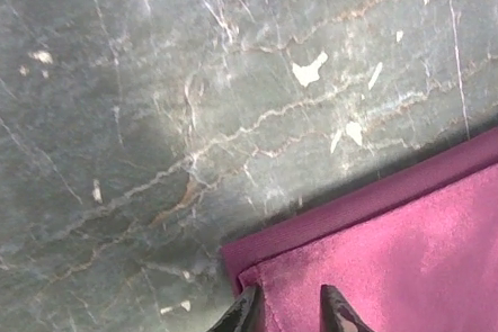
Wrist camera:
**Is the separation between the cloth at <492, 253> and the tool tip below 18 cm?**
yes

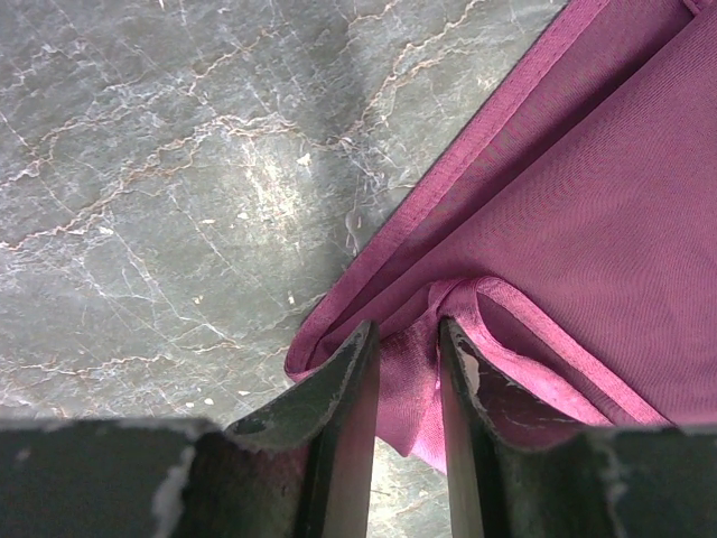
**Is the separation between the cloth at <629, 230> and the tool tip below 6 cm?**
no

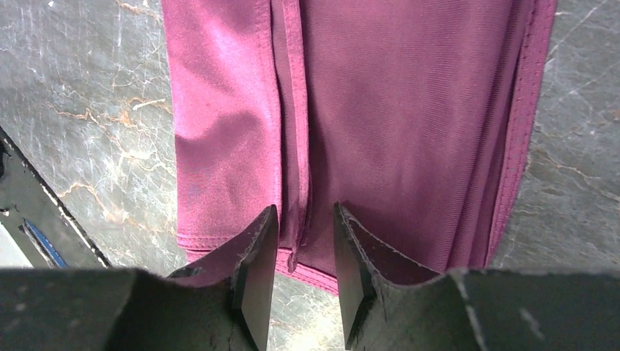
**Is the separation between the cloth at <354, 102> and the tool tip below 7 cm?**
yes

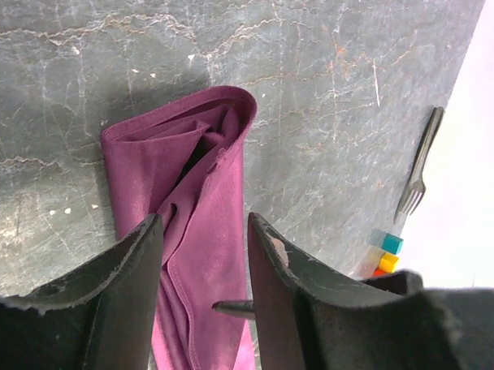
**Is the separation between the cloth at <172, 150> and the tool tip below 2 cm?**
no

